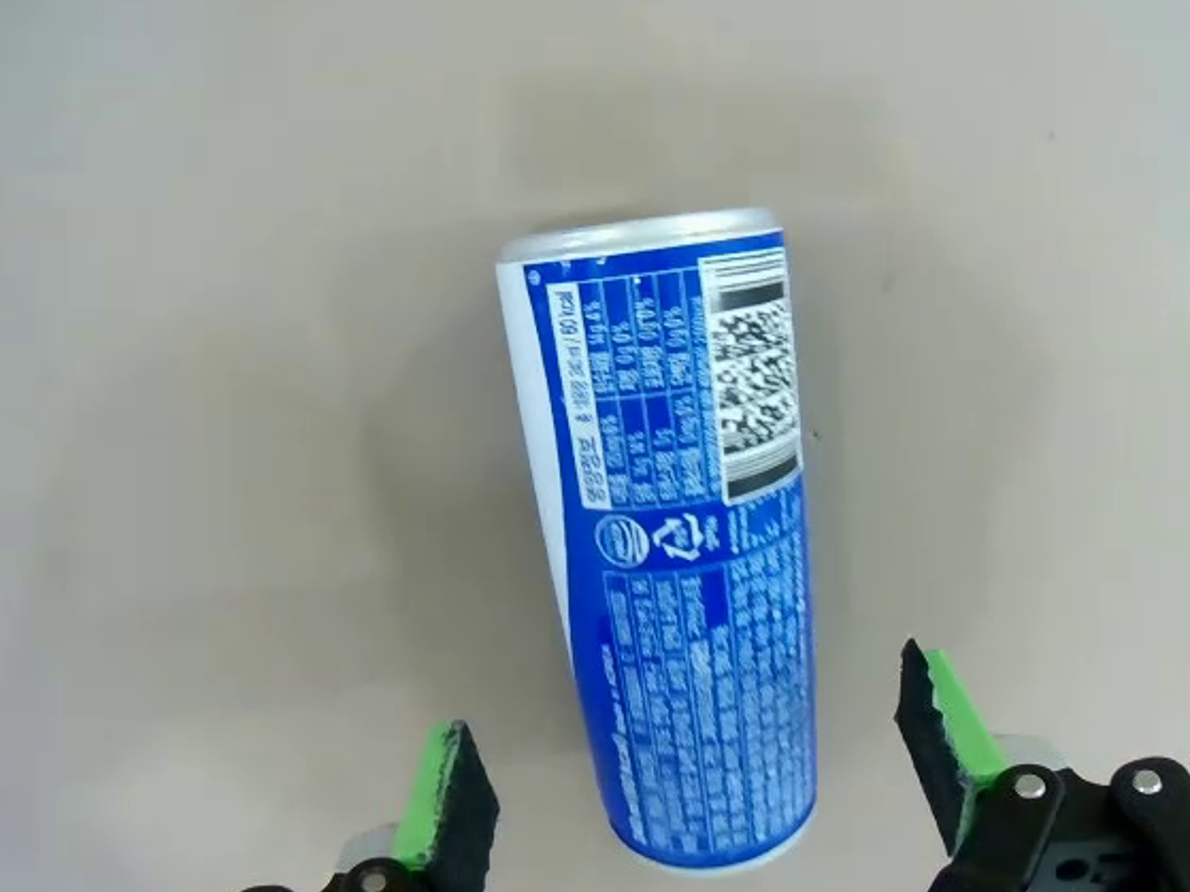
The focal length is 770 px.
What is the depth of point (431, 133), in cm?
14.6
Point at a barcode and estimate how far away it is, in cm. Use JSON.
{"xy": [744, 286], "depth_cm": 11.9}
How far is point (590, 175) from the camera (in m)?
0.15
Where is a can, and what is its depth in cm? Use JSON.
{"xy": [650, 328], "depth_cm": 11.6}
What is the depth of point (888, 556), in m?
0.19
